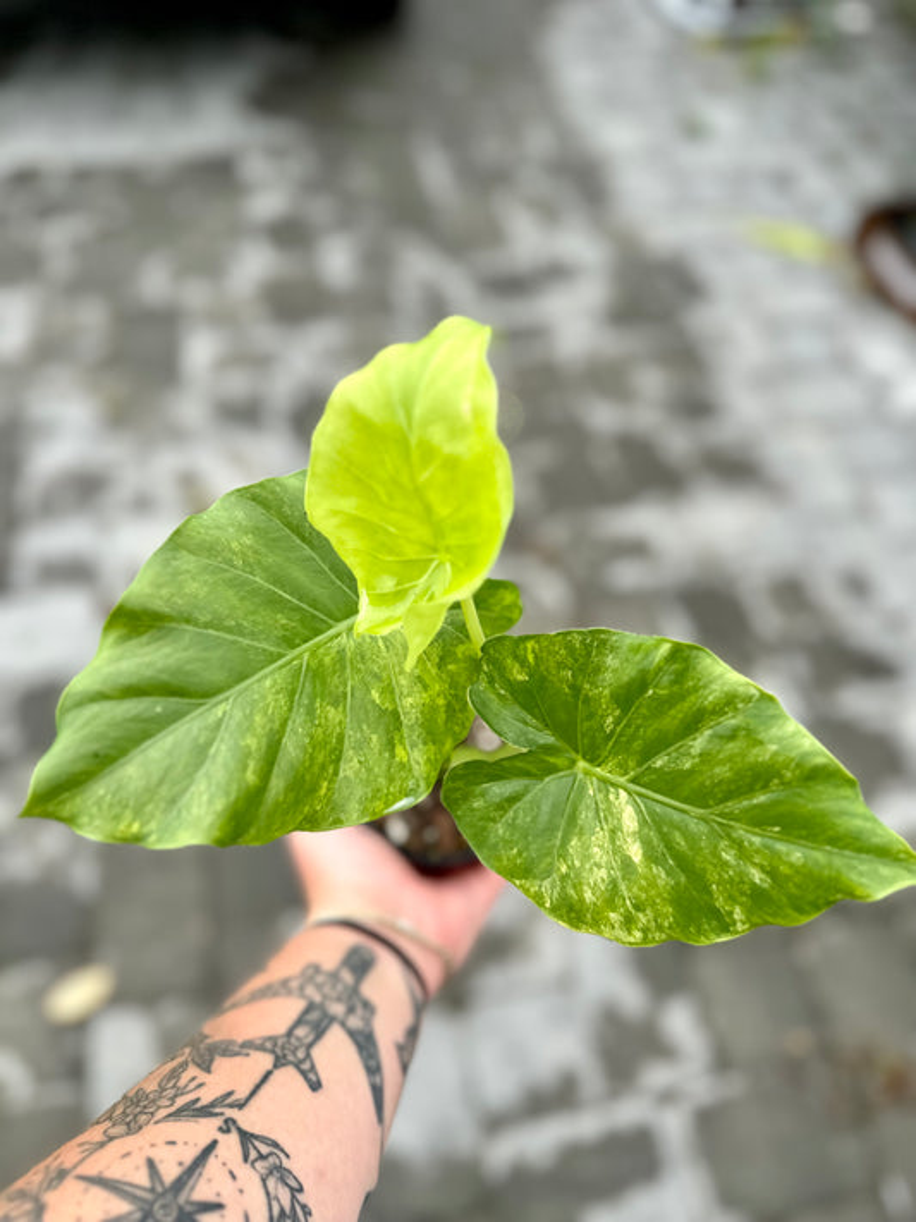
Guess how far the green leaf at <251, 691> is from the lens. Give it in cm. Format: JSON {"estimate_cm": 54.2}
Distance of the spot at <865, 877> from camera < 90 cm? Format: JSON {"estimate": true}
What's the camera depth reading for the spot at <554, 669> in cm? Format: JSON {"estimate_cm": 54.4}
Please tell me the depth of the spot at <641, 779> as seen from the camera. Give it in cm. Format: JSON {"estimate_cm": 53.8}
